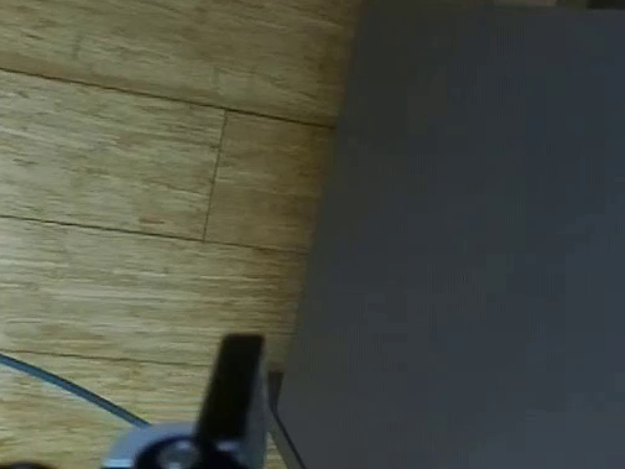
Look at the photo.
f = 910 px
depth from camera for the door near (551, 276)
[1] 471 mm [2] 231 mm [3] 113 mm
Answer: [1] 471 mm
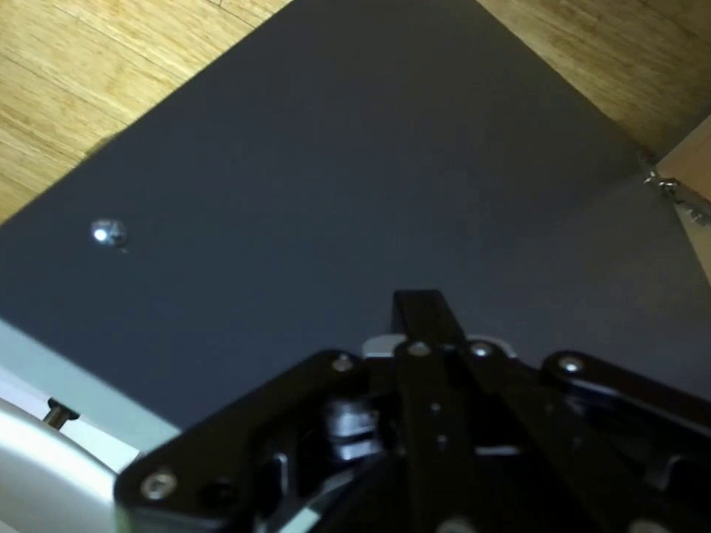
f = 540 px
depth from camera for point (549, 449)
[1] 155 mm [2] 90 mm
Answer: [2] 90 mm
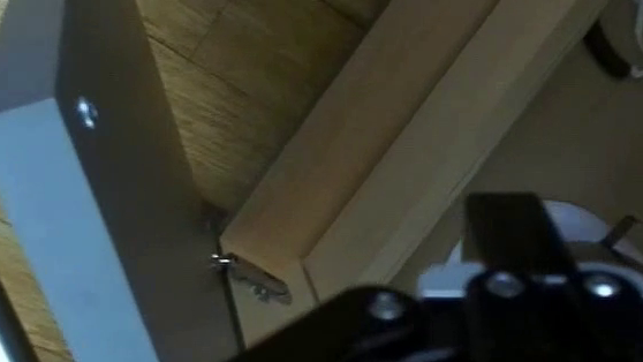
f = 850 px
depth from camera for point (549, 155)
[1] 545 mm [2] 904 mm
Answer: [2] 904 mm
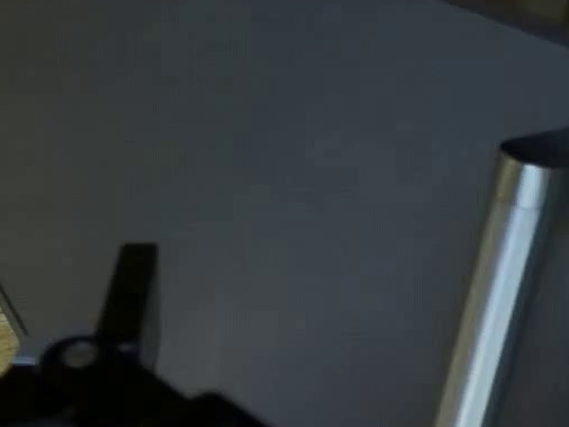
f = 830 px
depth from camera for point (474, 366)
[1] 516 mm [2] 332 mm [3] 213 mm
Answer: [3] 213 mm
